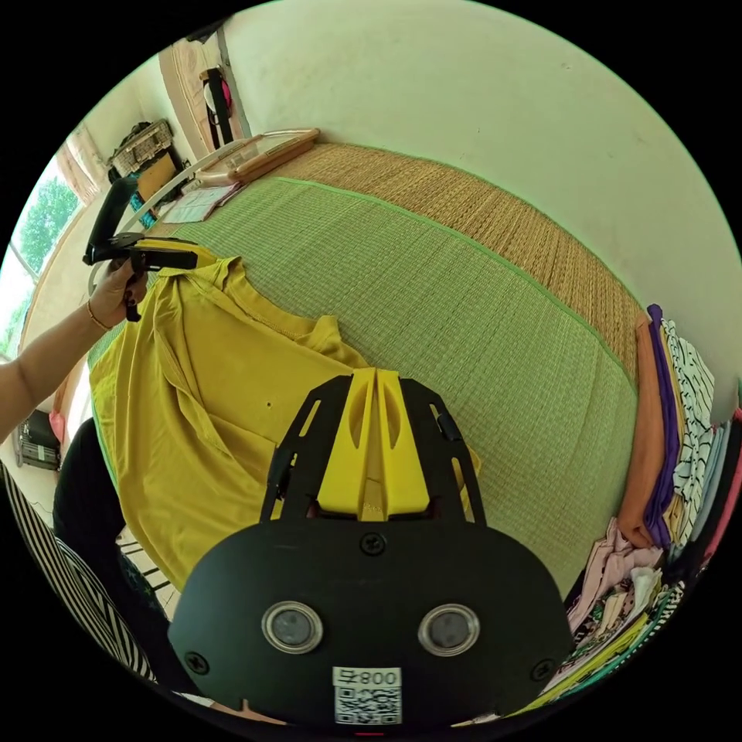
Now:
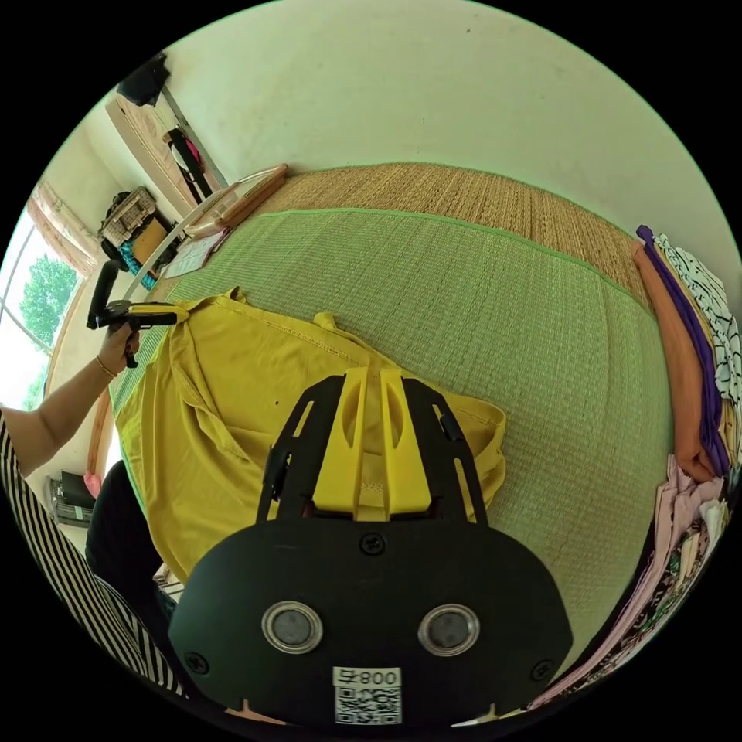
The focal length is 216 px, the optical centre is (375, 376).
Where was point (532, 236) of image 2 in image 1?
[550, 284]
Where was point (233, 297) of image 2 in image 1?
[232, 267]
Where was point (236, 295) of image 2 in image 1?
[235, 266]
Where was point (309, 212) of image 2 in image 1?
[331, 190]
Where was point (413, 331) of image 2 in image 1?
[415, 359]
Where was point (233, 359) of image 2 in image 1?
[222, 340]
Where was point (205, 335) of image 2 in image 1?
[195, 306]
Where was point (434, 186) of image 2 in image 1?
[468, 200]
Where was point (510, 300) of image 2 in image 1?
[512, 348]
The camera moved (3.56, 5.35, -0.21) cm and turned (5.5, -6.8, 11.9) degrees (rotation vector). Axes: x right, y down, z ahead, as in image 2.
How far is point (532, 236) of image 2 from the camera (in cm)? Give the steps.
Match in image 1: (550, 284)
Lens distortion: too large to triangulate
Depth by eye ~ 32.3 cm
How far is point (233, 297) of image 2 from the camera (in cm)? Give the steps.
Match in image 1: (232, 267)
Lens distortion: too large to triangulate
Depth by eye ~ 42.1 cm
